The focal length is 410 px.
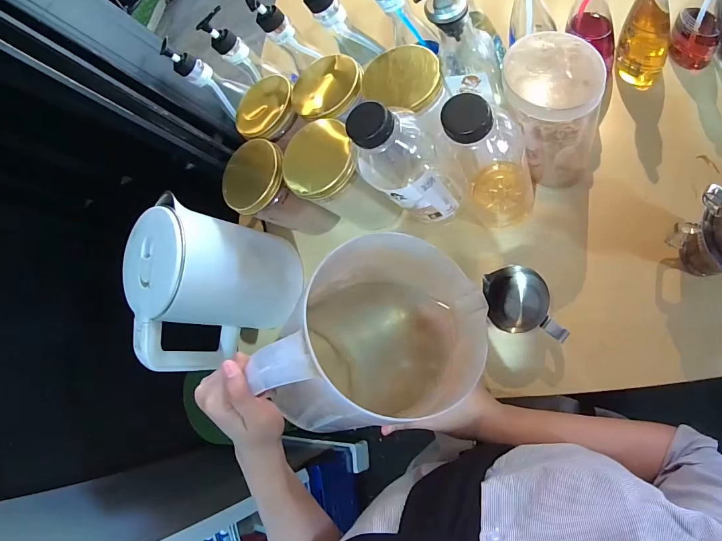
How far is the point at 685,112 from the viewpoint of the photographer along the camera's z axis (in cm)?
40.1

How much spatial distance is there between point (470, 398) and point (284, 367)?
213 mm

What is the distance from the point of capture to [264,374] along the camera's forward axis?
0.284m

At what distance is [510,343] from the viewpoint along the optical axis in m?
0.476

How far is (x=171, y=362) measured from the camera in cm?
44.5

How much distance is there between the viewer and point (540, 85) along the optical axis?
0.292 meters

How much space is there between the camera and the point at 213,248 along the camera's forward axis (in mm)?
464

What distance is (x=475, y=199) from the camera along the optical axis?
0.499 metres

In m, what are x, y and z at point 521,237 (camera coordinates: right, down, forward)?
(0.198, -0.042, 0.485)

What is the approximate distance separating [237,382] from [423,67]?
342 mm

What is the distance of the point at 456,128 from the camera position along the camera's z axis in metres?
0.308

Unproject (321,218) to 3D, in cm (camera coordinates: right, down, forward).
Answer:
(-5.7, -7.1, 57.4)

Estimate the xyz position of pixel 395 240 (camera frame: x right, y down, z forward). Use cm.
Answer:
(3.0, -2.5, 35.0)

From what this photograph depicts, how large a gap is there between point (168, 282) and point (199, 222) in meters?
0.081

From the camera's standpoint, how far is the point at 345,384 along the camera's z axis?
0.496 meters
